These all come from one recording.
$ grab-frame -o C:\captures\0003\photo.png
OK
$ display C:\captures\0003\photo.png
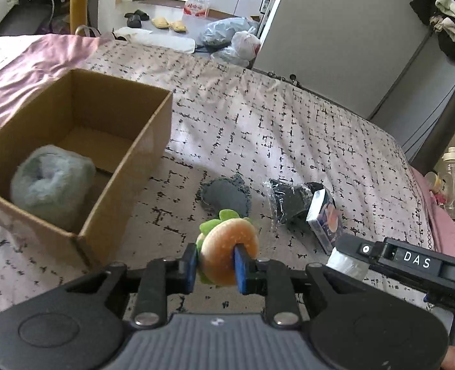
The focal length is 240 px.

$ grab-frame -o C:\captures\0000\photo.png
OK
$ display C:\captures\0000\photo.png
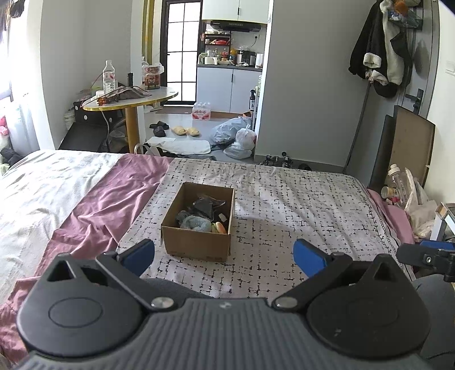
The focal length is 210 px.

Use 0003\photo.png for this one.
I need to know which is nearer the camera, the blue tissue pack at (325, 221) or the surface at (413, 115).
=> blue tissue pack at (325, 221)
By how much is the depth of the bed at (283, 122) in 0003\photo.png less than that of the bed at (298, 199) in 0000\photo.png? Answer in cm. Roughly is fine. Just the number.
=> 28
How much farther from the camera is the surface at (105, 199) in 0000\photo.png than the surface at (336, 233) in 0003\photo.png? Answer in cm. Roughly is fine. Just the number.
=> 38
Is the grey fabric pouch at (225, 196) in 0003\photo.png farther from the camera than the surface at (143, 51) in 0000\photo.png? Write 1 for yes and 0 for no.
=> 0
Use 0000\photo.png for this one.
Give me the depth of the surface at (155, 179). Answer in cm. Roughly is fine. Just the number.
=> 78
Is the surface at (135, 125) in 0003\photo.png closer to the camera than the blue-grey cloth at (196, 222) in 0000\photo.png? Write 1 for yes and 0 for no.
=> 1
